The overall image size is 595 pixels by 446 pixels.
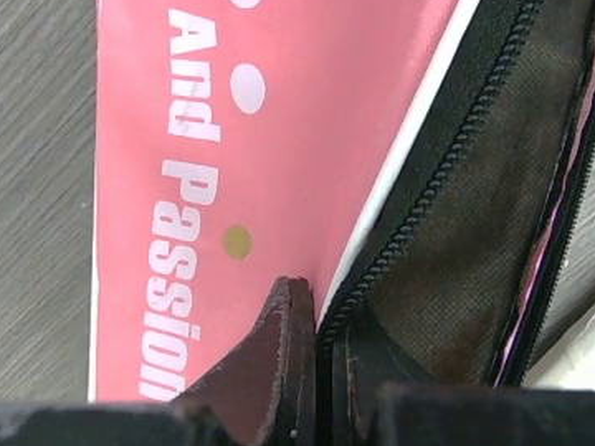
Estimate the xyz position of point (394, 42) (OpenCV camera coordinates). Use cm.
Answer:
(1.8, -3.3, 11.7)

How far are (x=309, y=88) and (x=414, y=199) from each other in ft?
0.140

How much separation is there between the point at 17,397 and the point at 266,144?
19.2 centimetres

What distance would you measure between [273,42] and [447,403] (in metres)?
0.130

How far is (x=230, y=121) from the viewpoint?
0.166 meters

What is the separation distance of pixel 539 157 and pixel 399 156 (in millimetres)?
89

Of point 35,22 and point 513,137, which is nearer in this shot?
point 513,137

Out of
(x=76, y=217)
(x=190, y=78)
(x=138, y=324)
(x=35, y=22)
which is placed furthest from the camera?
(x=76, y=217)

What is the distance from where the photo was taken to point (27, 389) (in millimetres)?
280

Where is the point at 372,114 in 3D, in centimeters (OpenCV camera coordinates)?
(1.4, -2.0, 12.0)

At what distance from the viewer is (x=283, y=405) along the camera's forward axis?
80 millimetres

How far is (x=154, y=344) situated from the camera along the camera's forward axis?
0.196 metres

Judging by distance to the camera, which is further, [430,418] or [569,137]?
[569,137]

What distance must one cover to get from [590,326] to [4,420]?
0.798ft

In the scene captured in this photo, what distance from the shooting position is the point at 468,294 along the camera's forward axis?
18.4 cm

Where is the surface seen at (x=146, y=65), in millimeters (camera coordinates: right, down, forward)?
(-44, -46, 190)

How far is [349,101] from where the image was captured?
0.128 m

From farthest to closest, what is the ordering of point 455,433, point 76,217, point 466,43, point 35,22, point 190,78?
point 76,217
point 35,22
point 190,78
point 466,43
point 455,433

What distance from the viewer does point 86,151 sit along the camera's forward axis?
9.81 inches

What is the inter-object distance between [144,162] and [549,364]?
169 mm

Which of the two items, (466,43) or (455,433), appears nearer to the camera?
(455,433)

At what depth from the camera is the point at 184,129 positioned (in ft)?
0.591

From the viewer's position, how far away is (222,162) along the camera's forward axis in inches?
6.69
